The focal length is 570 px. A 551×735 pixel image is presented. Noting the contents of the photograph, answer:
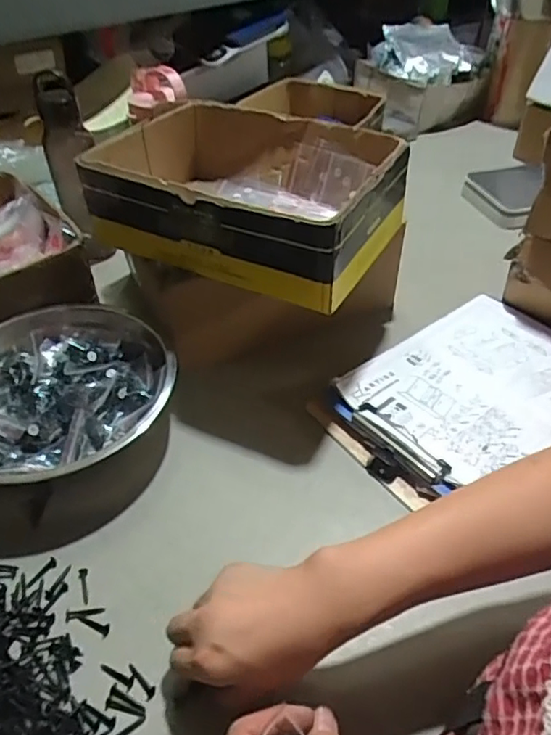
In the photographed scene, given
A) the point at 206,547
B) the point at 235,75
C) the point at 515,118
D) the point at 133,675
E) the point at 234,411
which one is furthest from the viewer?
the point at 515,118

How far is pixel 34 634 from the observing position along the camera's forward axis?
1.493ft

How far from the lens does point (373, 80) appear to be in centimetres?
121.8

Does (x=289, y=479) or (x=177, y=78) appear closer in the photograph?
(x=289, y=479)

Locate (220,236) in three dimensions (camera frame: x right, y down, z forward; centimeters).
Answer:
(-5.3, -12.7, 55.5)

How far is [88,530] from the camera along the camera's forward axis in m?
0.532

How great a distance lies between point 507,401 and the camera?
62.5cm

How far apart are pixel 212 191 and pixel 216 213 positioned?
243 millimetres

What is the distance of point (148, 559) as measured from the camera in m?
0.497

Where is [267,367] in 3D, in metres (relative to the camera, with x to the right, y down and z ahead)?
(-0.009, 0.000, 0.669)

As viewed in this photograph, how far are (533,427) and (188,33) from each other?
0.908 meters

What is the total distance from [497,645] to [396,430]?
0.212 metres

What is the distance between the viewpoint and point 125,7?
1.043 meters

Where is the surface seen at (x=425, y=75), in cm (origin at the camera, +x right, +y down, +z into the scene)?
(32.4, -62.8, 123.0)

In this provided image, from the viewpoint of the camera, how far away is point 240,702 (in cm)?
41.8

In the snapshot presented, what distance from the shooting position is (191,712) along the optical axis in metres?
0.415

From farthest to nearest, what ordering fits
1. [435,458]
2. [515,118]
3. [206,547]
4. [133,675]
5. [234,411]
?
[515,118] > [234,411] > [435,458] > [206,547] > [133,675]

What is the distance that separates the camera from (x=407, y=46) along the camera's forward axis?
4.314 ft

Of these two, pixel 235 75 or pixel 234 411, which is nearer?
pixel 234 411

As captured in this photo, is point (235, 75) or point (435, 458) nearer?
point (435, 458)

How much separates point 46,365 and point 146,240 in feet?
0.576

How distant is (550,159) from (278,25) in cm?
74.0

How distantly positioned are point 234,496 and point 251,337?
0.686 feet
